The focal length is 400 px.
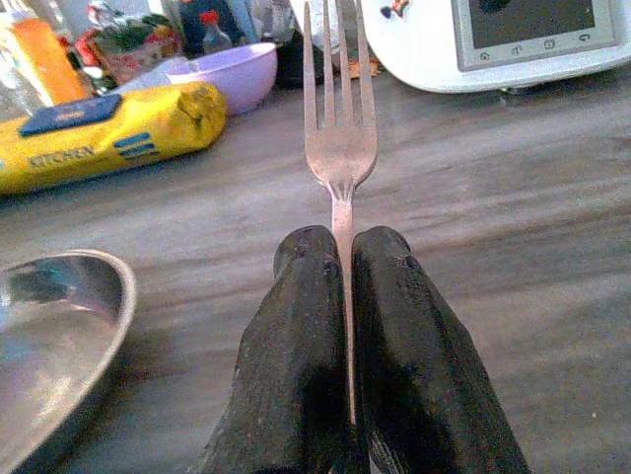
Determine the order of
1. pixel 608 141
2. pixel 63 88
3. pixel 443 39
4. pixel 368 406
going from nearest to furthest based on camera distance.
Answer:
pixel 368 406
pixel 608 141
pixel 443 39
pixel 63 88

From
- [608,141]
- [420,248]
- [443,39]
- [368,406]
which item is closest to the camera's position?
[368,406]

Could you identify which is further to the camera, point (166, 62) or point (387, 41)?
point (166, 62)

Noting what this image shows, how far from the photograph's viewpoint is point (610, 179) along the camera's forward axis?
0.219m

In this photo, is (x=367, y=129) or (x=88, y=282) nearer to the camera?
(x=367, y=129)

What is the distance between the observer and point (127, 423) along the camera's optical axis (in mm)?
157

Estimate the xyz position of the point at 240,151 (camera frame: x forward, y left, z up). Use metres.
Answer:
(0.388, 0.074, 0.079)

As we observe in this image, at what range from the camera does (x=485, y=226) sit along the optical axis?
0.685ft

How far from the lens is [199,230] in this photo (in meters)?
0.274

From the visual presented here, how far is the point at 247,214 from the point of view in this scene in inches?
10.93

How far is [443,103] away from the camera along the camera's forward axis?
1.222ft

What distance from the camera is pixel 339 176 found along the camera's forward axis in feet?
0.399

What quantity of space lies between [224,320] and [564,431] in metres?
0.141

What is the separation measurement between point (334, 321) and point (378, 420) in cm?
1.9

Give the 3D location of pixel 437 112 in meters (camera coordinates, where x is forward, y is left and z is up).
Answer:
(0.357, -0.108, 0.109)

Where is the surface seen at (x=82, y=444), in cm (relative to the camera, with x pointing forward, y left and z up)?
(15.3, 9.0, -8.1)

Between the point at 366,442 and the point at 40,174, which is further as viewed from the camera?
the point at 40,174

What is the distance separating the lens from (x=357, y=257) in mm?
88

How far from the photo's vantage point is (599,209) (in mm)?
200

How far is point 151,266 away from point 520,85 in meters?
0.315

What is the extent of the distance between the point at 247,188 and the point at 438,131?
0.159 m

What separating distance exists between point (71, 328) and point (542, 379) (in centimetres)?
21.1

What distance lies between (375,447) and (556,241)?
6.32 inches
